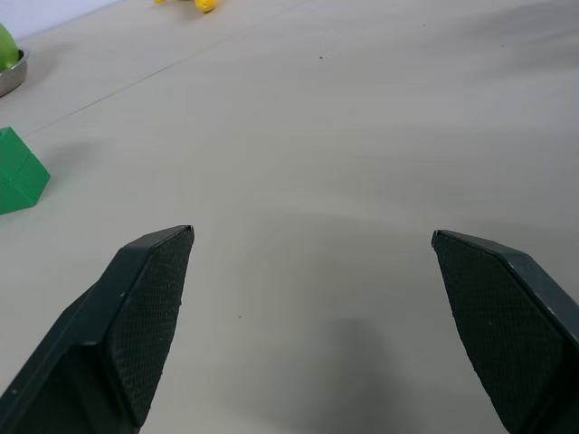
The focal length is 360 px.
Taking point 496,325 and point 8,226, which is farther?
point 8,226

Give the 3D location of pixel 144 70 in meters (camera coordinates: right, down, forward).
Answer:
(-0.163, -0.167, 0.397)

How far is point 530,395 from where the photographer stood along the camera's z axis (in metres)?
0.063

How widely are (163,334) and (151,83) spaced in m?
0.342

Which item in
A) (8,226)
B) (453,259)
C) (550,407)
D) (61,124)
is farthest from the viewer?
(61,124)

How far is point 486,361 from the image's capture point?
76 millimetres

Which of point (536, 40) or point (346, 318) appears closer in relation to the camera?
point (346, 318)

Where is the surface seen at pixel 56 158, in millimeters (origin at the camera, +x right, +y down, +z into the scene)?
(-179, -46, 272)

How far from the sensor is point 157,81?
0.358 meters

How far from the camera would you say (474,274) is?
3.14 inches

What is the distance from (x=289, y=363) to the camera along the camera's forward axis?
10.9 centimetres

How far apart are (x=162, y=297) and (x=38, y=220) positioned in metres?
0.184

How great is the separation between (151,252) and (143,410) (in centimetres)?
3.1

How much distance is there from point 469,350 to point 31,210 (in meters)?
0.251

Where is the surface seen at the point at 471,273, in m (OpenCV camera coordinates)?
(0.041, 0.013, 0.081)

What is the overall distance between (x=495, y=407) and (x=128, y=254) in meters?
0.082

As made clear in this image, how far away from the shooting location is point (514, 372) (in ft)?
0.223

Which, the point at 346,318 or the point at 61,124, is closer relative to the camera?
the point at 346,318

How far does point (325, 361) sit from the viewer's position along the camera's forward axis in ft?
0.354

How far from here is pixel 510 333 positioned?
6.9 cm

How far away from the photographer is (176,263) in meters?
0.088

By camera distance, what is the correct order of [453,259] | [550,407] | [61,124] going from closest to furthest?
[550,407] < [453,259] < [61,124]
